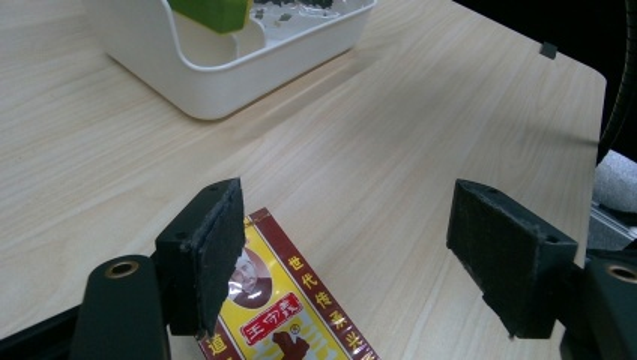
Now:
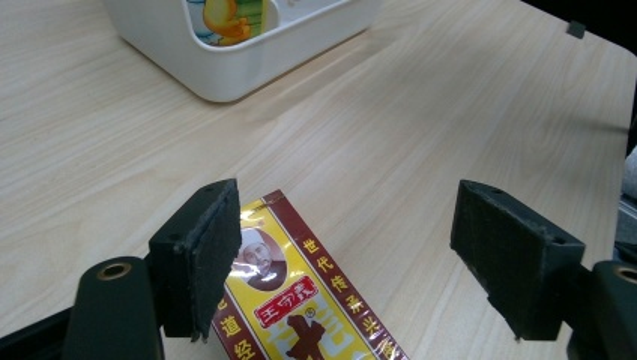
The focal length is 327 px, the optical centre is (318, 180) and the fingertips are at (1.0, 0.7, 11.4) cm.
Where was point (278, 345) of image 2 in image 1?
out of view
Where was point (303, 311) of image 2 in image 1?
[288, 327]
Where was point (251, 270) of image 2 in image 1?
[237, 288]
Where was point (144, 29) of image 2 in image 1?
[132, 48]
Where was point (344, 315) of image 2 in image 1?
[328, 331]
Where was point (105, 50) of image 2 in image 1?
[93, 68]
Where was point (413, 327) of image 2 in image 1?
[396, 341]
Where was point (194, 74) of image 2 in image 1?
[181, 92]
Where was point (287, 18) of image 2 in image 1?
[274, 38]
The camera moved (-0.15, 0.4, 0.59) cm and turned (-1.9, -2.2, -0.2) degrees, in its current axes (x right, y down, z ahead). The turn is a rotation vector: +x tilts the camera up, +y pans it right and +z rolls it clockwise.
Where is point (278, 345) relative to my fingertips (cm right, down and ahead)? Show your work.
Same point in image 1: out of view, so can't triangulate
Depth by eye ≈ 12.8 cm
Right of the camera = (x − centre x) × depth / focal length = (278 − 318) × 12.8 / 327 = -1.6 cm
Down from the camera = (y − centre y) × depth / focal length = (345 − 180) × 12.8 / 327 = 6.5 cm
From the fingertips = (right, down, depth) − fingertips = (-1.6, 6.5, 12.8) − (1.0, 0.7, 11.4) = (-2.6, 5.8, 1.4) cm
Would closing now pinch that exact spot? no
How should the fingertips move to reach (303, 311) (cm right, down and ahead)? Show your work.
Same point in image 1: (288, 327)
Lens distortion: small
Without the rotation = (288, 327) rotated by (1.9, 2.2, 0.2) degrees = (300, 314)
Shift in x = 300 − 303 = -3 px, too small to triangulate
Depth by eye ≈ 13.7 cm
Right of the camera = (x − centre x) × depth / focal length = (303 − 318) × 13.7 / 327 = -0.6 cm
Down from the camera = (y − centre y) × depth / focal length = (311 − 180) × 13.7 / 327 = 5.5 cm
From the fingertips = (right, down, depth) − fingertips = (-0.6, 5.5, 13.7) − (1.0, 0.7, 11.4) = (-1.6, 4.8, 2.3) cm
Would closing now pinch that exact spot? no
